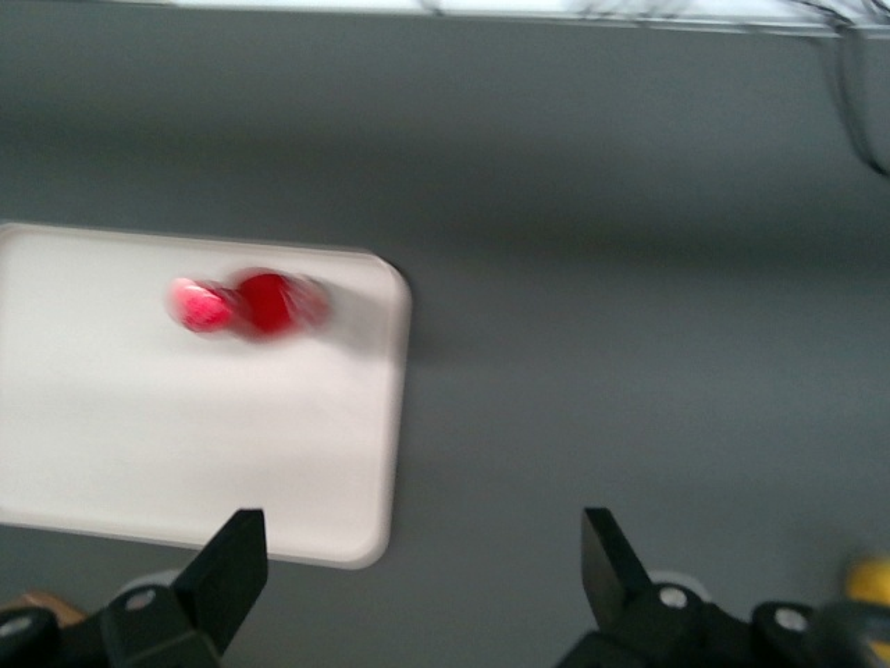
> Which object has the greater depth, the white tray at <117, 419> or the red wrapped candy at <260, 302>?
Looks like the white tray.
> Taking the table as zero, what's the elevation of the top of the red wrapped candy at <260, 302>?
Its top is 127 millimeters up.
